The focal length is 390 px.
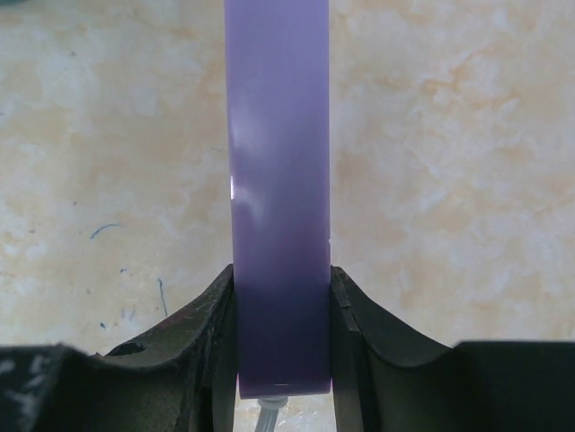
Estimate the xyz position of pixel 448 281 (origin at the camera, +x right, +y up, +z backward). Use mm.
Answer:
(117, -47, -276)

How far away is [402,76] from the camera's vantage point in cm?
27.3

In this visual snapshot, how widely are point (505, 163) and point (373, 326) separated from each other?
0.834 feet

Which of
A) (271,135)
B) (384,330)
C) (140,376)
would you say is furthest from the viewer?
(271,135)

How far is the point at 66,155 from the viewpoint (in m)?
0.237

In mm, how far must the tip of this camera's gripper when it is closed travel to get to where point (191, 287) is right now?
118

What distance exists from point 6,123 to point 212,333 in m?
0.222

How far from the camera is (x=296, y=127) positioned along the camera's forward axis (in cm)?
11.7

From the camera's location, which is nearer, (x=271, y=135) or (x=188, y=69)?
(x=271, y=135)

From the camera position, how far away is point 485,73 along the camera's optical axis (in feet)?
0.932

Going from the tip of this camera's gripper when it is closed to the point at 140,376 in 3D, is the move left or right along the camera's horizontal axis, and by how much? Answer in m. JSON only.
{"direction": "left", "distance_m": 0.018}

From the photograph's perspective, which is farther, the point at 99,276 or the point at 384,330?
the point at 99,276

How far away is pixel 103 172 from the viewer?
0.788 ft

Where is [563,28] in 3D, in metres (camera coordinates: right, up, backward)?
(0.217, 0.147, -0.296)

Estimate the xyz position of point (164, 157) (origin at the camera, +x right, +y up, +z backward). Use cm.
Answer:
(-7.7, 3.7, -24.6)

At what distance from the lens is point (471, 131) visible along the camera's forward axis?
0.281 metres

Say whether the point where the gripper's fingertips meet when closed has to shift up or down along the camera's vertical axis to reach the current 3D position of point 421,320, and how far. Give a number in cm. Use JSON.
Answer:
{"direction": "down", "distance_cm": 5.3}

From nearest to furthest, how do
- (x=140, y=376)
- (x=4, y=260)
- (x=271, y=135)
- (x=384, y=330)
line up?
(x=140, y=376) < (x=384, y=330) < (x=271, y=135) < (x=4, y=260)

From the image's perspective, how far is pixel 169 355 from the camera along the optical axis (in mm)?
67

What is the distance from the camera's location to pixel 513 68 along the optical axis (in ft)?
0.944

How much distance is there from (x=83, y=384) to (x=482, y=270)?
29.4 centimetres

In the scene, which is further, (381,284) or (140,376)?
(381,284)

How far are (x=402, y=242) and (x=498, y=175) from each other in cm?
9.1

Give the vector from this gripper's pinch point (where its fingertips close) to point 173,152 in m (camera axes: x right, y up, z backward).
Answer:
(-0.072, 0.061, -0.098)

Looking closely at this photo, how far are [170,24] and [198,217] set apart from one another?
4.86 inches

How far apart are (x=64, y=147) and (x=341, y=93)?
0.179 metres

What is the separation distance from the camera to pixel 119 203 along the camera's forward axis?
242 mm
